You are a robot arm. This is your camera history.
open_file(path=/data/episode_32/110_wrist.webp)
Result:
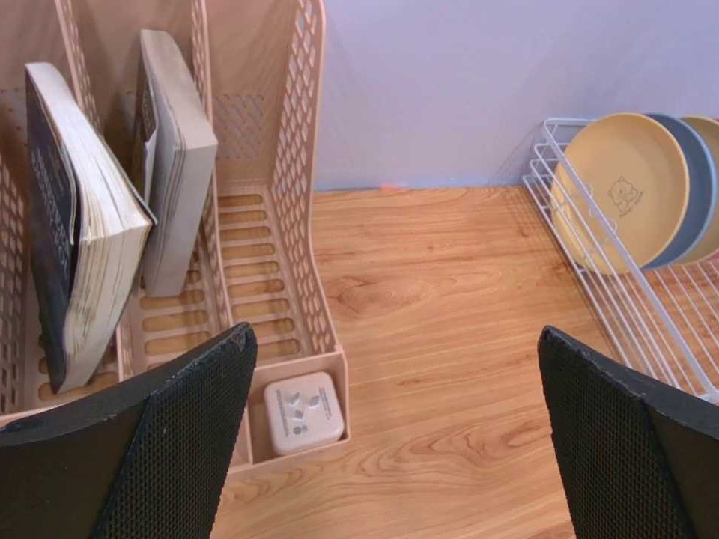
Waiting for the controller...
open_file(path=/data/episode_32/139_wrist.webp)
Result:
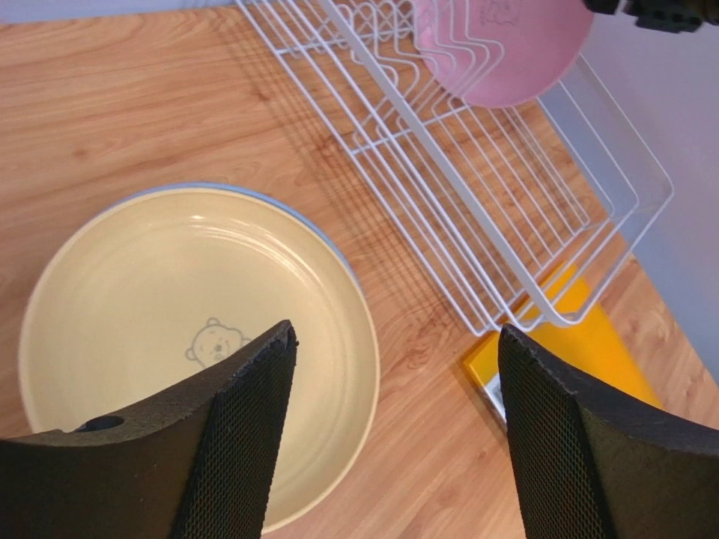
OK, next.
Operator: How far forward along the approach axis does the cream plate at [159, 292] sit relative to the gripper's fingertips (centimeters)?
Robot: 10.4 centimetres
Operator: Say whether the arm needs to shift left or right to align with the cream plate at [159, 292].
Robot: Left
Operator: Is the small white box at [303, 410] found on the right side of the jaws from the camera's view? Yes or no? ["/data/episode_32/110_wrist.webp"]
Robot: No
